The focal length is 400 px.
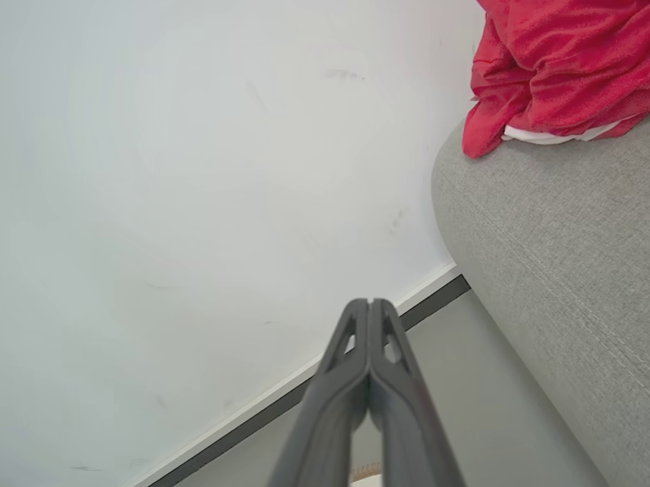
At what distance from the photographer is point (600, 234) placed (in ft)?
0.698

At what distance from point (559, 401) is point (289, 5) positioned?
1.693 ft

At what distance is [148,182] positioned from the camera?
59.5 cm

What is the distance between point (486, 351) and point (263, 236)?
0.405 meters

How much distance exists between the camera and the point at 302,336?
0.751 meters

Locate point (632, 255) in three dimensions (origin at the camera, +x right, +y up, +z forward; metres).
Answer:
(0.161, -0.005, 0.190)

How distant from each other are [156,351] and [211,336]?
0.101 m

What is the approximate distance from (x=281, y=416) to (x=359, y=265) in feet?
1.272

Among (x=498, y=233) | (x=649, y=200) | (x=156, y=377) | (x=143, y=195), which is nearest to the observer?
(x=649, y=200)

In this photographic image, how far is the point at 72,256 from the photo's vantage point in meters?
0.637

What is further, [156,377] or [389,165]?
[156,377]

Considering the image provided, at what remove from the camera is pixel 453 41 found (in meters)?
0.541

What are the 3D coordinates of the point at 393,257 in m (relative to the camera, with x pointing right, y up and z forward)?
(0.118, -0.024, 0.691)

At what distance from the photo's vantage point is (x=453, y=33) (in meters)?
0.536

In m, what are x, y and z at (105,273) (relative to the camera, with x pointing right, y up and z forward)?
(-0.340, -0.048, 0.654)

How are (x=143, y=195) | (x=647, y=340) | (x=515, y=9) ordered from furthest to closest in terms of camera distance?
(x=143, y=195), (x=515, y=9), (x=647, y=340)

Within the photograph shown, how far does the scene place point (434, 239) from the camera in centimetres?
68.0

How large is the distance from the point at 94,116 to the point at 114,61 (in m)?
0.075

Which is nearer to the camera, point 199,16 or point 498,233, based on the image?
point 498,233

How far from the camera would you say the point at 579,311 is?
0.685ft

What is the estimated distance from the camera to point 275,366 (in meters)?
0.780

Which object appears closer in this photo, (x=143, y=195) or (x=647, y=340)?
(x=647, y=340)

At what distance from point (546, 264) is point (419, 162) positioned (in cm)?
39.7
